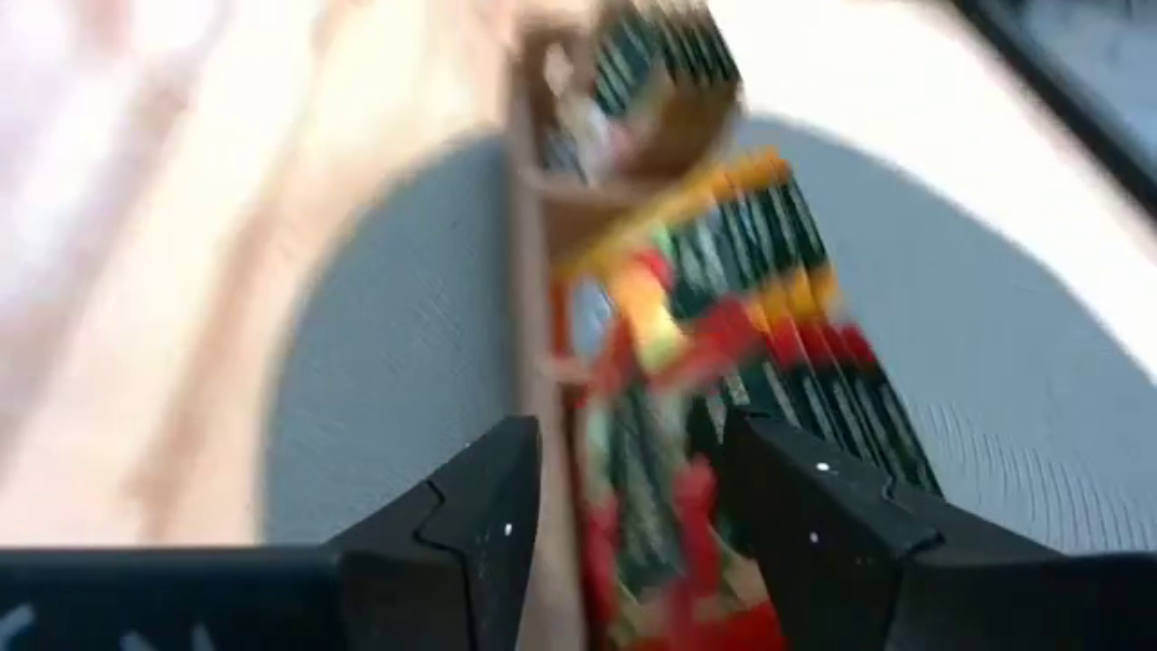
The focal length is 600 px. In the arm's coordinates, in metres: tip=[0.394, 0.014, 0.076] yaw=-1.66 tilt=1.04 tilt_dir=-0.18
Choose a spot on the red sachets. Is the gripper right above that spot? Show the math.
Red sachets: pixel (660, 434)
Spot straight below the gripper: (609, 503)
Error right in the picture ~ 0.010 m
Error up in the picture ~ 0.012 m
Picture right, in the arm's axes = (cos(yaw), sin(yaw)) = (cos(-1.66), sin(-1.66)) = (-0.089, -0.996)
Picture up, in the arm's axes = (-sin(yaw), cos(yaw)) = (0.996, -0.089)
Move = error right * picture right + error up * picture up = 0.010 * (-0.089, -0.996) + 0.012 * (0.996, -0.089) = (0.011, -0.011) m
New position = tip + move = (0.394, 0.014) + (0.011, -0.011) = (0.405, 0.003) m
Length of the move = sqrt(0.011**2 + (-0.011)**2) = 0.016 m
Lined up (within 0.02 m)? 0.016 < 0.02, so yes
